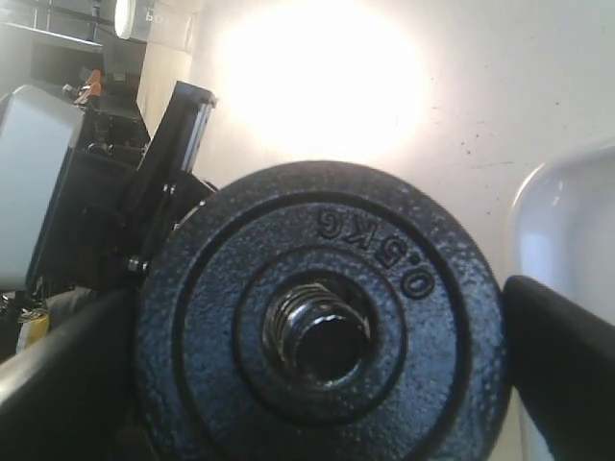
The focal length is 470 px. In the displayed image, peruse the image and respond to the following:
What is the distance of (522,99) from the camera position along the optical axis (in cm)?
20.2

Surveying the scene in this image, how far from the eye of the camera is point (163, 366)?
9.4 cm

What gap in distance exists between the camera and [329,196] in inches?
3.92

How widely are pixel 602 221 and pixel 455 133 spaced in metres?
0.085

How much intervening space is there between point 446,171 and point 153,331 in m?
0.180

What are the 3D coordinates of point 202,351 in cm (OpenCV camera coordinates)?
(-2.1, 2.8, 9.5)

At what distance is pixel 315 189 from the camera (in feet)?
0.326

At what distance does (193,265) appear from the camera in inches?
3.81

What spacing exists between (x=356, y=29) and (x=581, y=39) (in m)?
0.174

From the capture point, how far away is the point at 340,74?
342mm

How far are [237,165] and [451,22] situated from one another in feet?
1.032

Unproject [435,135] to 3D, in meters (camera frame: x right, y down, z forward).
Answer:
(0.067, -0.039, 0.247)

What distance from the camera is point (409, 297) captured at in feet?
0.325

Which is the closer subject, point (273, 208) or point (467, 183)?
point (273, 208)

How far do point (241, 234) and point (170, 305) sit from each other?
0.020 meters

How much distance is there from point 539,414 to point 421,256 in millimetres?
37

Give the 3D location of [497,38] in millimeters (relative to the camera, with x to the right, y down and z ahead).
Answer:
(87, -78, 218)

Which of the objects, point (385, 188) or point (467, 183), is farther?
point (467, 183)

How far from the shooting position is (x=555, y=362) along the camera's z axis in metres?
0.087

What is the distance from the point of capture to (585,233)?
0.557 feet
